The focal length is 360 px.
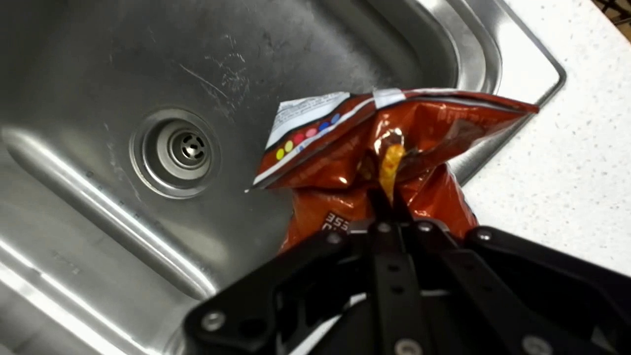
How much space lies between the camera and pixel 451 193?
6.52 inches

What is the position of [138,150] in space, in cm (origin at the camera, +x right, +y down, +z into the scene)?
(-23.1, -2.9, 46.2)

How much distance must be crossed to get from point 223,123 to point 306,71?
120 millimetres

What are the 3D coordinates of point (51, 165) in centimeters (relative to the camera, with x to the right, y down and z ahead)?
(-33.2, -0.9, 44.6)

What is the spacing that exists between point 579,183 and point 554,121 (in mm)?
57

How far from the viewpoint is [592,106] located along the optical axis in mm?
274

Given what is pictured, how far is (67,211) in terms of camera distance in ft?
1.437

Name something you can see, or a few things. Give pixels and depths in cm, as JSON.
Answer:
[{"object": "packet", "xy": [340, 162], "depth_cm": 15.9}]

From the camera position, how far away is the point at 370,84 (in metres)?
0.400

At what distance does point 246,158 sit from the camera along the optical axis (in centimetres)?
44.5

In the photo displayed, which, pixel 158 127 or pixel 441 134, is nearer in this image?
pixel 441 134

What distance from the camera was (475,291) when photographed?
0.085 m

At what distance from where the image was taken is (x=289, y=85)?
1.359 feet

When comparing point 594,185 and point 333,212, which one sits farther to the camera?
point 594,185

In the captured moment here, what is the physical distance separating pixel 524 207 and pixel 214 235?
0.355 meters

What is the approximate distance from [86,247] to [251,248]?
0.622ft

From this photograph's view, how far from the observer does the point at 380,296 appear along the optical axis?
3.33 inches

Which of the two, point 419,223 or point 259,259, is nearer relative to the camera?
point 419,223
